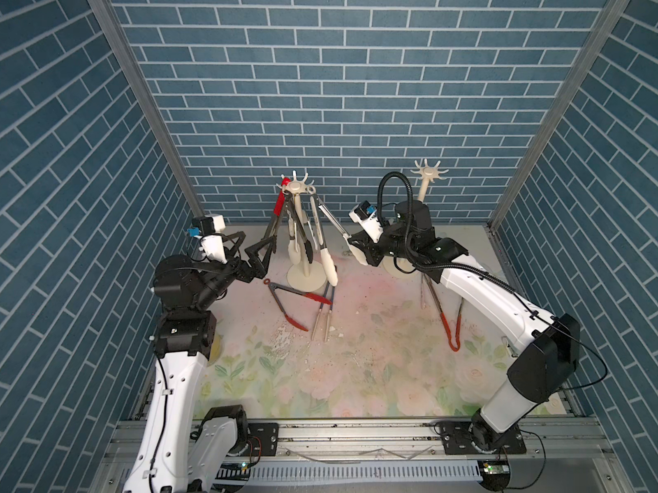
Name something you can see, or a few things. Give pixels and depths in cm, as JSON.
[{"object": "red tip grey tongs", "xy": [318, 298], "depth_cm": 100.2}]
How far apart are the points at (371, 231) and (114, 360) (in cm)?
71.6
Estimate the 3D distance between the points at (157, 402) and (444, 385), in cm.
70.5
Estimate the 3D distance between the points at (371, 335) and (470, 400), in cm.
31.4
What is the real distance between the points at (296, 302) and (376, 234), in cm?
44.1
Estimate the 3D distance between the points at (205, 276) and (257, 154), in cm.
60.7
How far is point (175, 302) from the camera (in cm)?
48.5
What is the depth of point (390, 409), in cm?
79.7
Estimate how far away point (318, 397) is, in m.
0.82
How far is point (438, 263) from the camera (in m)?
0.57
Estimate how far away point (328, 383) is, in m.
0.84
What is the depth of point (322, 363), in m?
0.88
